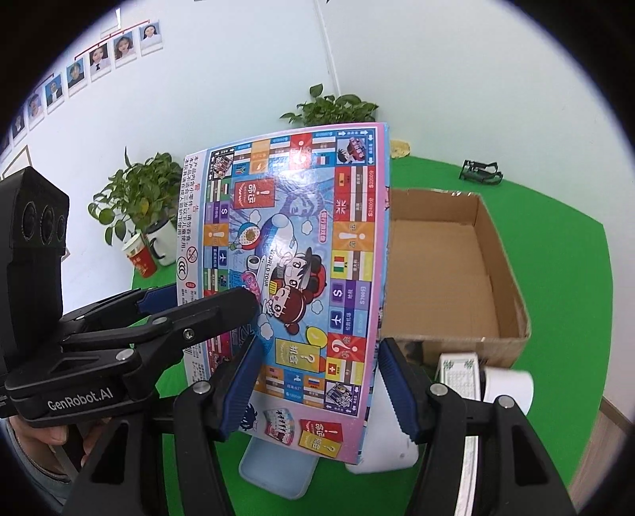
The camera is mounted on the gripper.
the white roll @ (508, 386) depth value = 15 cm
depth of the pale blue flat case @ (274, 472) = 17 cm
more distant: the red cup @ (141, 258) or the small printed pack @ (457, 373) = the red cup
